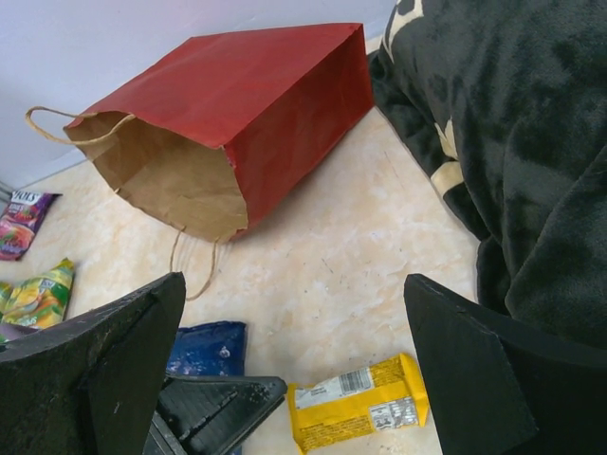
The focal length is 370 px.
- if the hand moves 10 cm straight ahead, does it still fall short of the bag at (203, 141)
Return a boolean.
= True
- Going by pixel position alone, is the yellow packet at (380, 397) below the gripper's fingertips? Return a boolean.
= True
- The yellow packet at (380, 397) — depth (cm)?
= 33.3
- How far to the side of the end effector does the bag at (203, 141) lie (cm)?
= left by 8.2
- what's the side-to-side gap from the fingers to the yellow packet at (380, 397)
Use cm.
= right by 7.3
